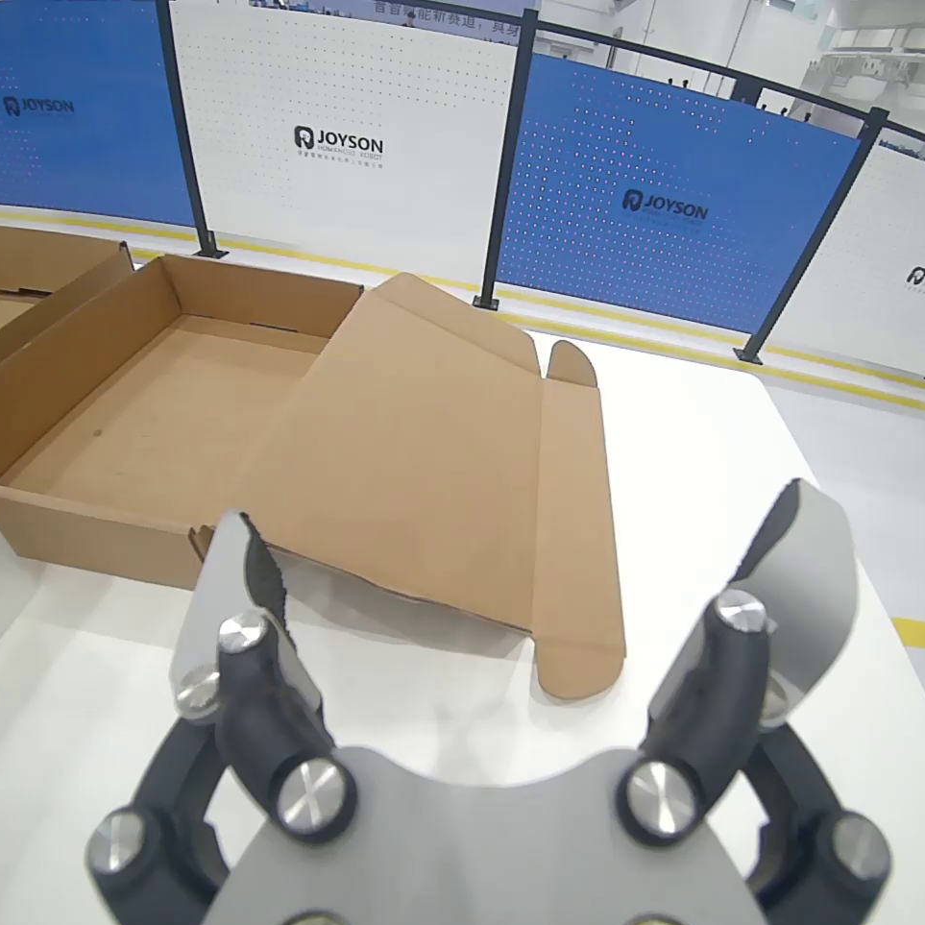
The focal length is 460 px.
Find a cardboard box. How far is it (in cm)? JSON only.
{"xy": [408, 452], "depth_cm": 33.6}
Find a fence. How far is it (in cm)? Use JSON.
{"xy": [810, 220], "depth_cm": 201.0}
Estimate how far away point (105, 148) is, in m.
2.044
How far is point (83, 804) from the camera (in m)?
0.204
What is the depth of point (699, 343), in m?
2.518
